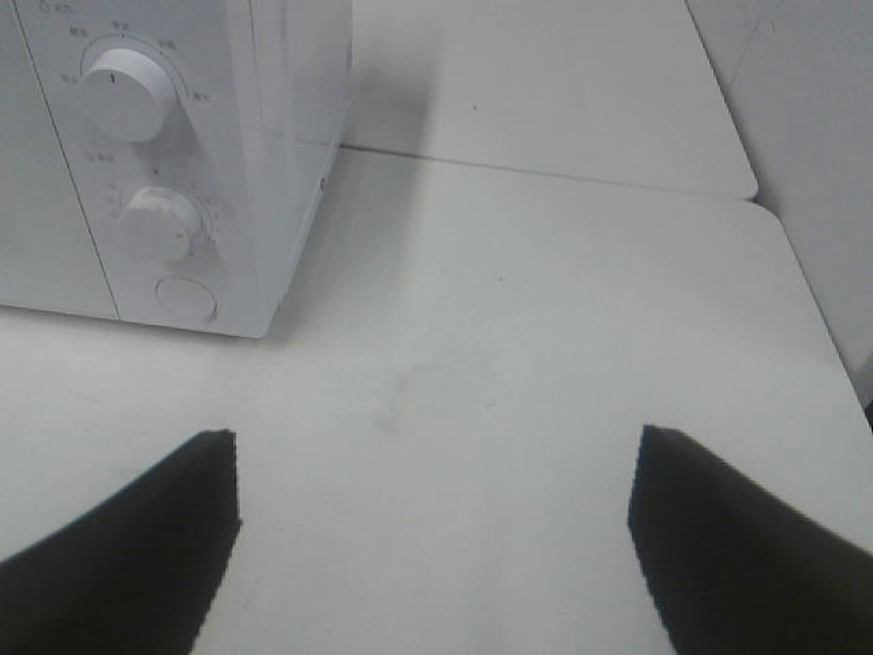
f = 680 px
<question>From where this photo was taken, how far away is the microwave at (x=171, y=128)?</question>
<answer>I'd say 32.5 centimetres.</answer>
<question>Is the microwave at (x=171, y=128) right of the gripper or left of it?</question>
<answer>I'd say left.</answer>
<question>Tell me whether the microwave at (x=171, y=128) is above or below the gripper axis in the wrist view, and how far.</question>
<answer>Looks like 3.3 centimetres up.</answer>
